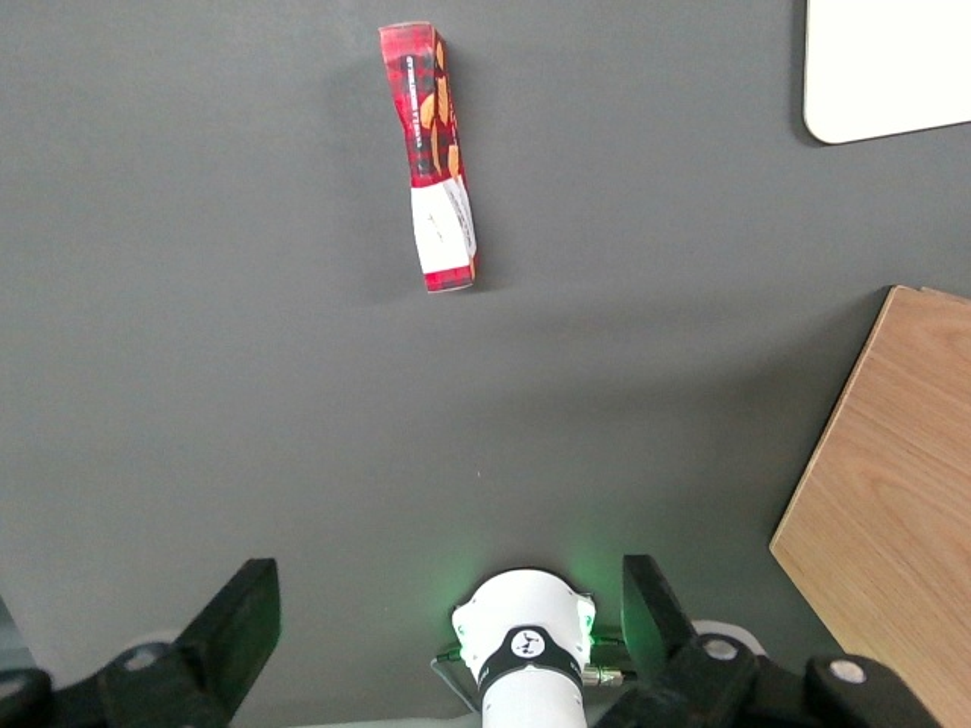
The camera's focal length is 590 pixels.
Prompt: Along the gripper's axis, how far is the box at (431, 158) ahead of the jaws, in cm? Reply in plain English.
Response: Measured along the approach axis, the fingertips are short of the box at (431, 158) by 34.1 centimetres.

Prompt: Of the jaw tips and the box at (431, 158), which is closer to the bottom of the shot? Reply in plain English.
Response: The jaw tips are nearer the bottom of the shot than the box at (431, 158).

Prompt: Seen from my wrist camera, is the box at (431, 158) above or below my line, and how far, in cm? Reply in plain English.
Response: For the arm to point straight at the box at (431, 158), its up/down shift in the gripper's own frame is 17.0 centimetres up.

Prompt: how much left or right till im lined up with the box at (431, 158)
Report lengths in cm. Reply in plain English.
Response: Relative to the jaws, the side-to-side position of the box at (431, 158) is 3.3 centimetres to the left.

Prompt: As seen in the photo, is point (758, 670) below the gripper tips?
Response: Yes.

